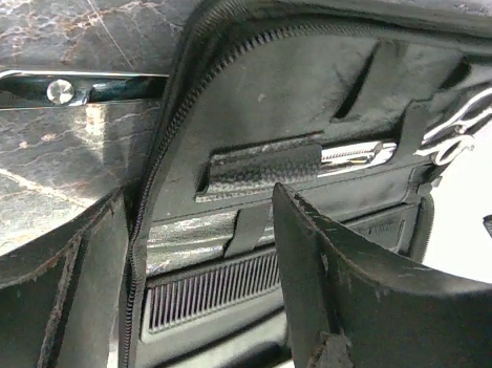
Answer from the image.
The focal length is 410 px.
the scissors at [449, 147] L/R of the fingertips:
right
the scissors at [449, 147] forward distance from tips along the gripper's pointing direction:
0.066 meters
